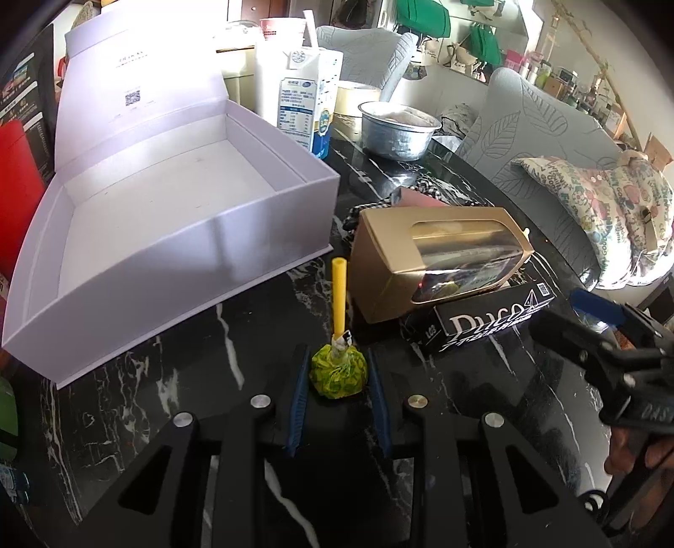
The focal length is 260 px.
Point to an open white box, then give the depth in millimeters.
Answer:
(168, 202), 184 millimeters

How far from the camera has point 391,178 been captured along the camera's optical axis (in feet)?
0.815

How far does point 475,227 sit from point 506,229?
0.025 meters

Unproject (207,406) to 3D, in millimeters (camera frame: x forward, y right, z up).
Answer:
(107, -63, -60)

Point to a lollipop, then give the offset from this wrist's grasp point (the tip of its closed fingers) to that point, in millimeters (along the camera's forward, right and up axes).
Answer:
(338, 370), offset (-23, 1, -2)

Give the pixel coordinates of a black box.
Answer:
(492, 321)

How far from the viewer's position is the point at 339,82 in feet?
1.195

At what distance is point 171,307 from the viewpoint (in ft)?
0.392

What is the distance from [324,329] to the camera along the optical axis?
142 mm

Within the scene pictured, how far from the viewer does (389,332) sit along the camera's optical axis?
145mm

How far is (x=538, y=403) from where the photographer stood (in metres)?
0.123

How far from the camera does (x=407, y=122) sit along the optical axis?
0.276 metres

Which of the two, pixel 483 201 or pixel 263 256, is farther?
pixel 483 201

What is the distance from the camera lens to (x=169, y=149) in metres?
0.220

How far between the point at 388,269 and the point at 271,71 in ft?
0.994

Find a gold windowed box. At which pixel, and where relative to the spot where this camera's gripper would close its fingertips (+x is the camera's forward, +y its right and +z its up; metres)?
(433, 261), offset (-0.029, 0.041, 0.045)

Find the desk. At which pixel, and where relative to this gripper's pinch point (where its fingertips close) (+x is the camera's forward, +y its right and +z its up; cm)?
(236, 345), offset (-0.2, -5.3, 0.3)

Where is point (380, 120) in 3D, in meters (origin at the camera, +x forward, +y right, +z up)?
(0.221, 0.045, 0.167)

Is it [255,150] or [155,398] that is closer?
[155,398]

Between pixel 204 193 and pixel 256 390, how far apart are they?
0.170 meters

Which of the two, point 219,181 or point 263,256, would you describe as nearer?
point 263,256

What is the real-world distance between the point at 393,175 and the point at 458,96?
2.138 m
